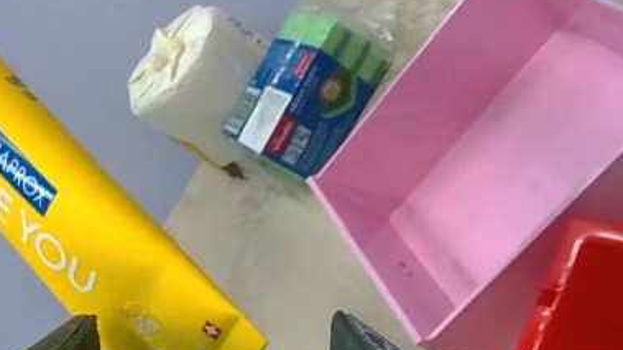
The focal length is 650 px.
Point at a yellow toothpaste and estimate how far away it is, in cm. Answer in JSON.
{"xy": [175, 334], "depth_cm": 13.3}
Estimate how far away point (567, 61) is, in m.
0.371
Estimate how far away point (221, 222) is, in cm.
62.4
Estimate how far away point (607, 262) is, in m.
0.251
